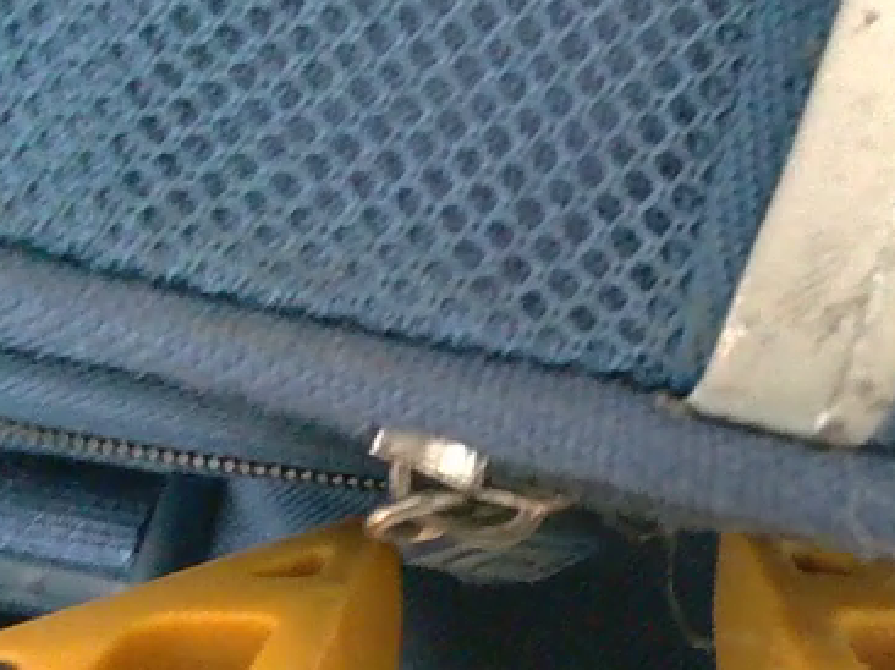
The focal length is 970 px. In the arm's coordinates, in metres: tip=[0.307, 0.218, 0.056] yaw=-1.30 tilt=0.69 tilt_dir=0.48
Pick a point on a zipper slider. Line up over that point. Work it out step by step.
Zipper slider: pixel (421, 524)
Going straight down, the gripper lands at: (561, 561)
Error right in the image ≈ -0.008 m
Error up in the image ≈ 0.005 m
Image right, in the arm's axes = (cos(yaw), sin(yaw)) = (cos(-1.30), sin(-1.30)) = (0.267, -0.964)
Image up, in the arm's axes = (-sin(yaw), cos(yaw)) = (0.964, 0.267)
Move = error right * image right + error up * image up = -0.008 * (0.267, -0.964) + 0.005 * (0.964, 0.267) = (0.003, 0.009) m
Target = tip + move = (0.307, 0.218) + (0.003, 0.009) = (0.310, 0.227) m
Length of the move = sqrt(0.003^2 + 0.009^2) = 0.009 m
Lined up before the move (within 0.02 m)? 0.009 < 0.02, so yes
